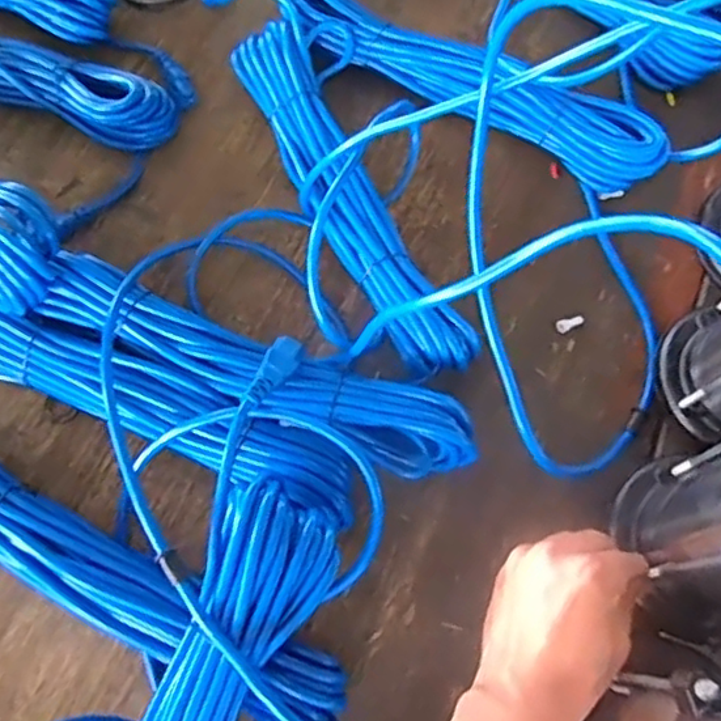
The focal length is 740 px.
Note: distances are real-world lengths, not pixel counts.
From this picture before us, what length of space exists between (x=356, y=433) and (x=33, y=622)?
0.261m

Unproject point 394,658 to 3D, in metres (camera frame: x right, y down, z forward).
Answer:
(0.021, 0.198, 0.511)

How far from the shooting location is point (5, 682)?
1.630 ft

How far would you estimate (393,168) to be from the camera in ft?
2.079

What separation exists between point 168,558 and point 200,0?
541 millimetres

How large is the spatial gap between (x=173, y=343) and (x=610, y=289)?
13.77 inches

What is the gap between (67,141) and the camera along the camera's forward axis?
637mm

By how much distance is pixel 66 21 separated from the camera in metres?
0.644

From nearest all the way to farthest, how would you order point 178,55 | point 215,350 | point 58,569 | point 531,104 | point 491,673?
1. point 491,673
2. point 58,569
3. point 215,350
4. point 531,104
5. point 178,55

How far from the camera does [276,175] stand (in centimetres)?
63.4

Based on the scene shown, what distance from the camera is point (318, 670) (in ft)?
1.540

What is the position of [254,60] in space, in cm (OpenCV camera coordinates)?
(-9.3, -26.2, 62.7)

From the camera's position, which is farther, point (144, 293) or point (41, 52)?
point (41, 52)

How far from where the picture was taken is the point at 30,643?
51.0 centimetres

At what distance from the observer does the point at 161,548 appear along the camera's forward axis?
0.437m

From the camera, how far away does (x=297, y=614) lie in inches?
17.65

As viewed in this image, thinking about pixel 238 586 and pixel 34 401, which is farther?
pixel 34 401

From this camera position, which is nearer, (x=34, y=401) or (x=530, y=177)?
(x=34, y=401)

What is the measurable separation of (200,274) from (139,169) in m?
0.126

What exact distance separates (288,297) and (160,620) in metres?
0.260

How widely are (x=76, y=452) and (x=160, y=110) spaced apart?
0.300 m

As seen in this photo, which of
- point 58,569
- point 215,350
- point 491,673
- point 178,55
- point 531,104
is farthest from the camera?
point 178,55

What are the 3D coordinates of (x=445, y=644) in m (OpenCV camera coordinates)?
(0.056, 0.190, 0.516)
